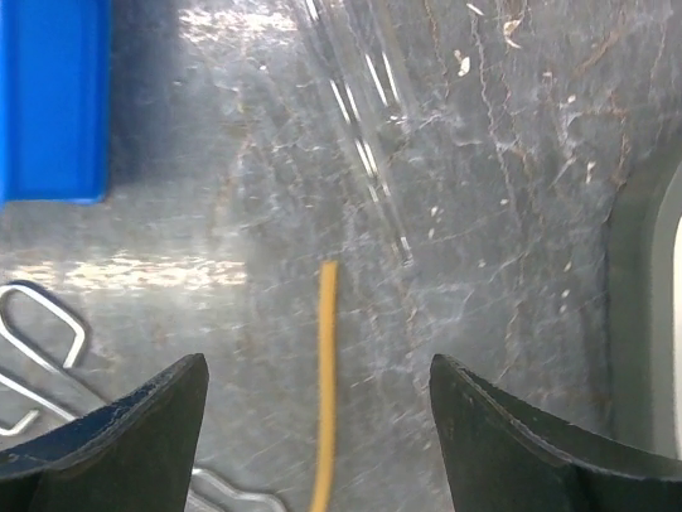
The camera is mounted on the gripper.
Measure the sideways offset of the blue divided bin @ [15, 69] from the jaws. Use m.
Answer: 0.09 m to the left
would 0.053 m of forward travel leave the gripper short of the thin tan rubber tube
Yes or no?
Answer: no
Along the approach axis, how far is the blue divided bin ahead of the jaws? Use m.
Answer: 0.07 m
